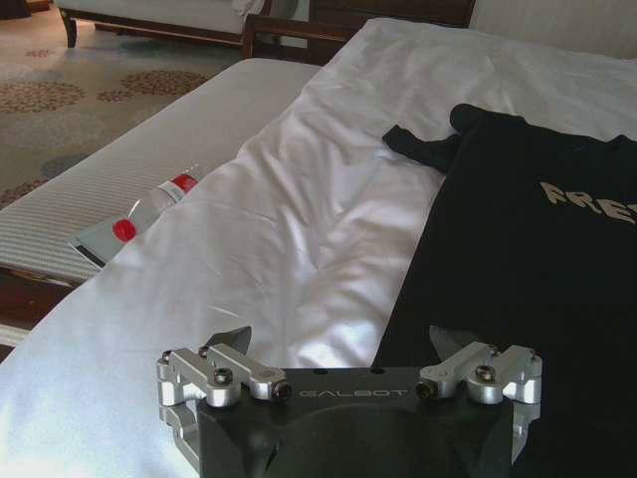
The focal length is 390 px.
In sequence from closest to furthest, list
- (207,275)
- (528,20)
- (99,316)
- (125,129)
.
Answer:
(99,316) → (207,275) → (125,129) → (528,20)

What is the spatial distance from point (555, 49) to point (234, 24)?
2199 millimetres

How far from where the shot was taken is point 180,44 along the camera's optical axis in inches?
136.37

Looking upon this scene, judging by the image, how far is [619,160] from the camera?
0.606 m

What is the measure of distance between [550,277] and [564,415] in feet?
0.462

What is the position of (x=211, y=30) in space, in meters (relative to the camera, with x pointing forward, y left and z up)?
(2.788, 0.784, 1.539)

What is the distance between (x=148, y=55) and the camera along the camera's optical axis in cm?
312.5

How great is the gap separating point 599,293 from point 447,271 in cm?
14.3

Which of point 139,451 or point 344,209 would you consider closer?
point 139,451

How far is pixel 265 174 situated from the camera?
0.456 m

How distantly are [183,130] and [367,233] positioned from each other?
74.6cm

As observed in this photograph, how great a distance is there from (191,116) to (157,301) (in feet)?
2.978

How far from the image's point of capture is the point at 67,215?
2.202 ft

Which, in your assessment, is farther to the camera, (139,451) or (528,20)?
(528,20)

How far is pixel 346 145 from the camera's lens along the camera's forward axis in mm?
547

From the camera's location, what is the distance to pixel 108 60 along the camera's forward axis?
2931 millimetres

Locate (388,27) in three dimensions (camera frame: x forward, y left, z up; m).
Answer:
(1.385, -0.242, 0.774)

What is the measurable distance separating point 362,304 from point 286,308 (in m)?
0.067

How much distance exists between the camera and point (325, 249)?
42.4 centimetres

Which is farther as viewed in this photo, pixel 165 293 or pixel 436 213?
pixel 436 213

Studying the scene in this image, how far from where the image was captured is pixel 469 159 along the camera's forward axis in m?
0.503

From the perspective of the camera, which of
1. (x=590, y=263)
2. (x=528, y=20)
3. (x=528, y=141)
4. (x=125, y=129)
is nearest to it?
(x=590, y=263)

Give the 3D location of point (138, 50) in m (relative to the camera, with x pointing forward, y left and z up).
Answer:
(3.204, 1.502, 1.607)
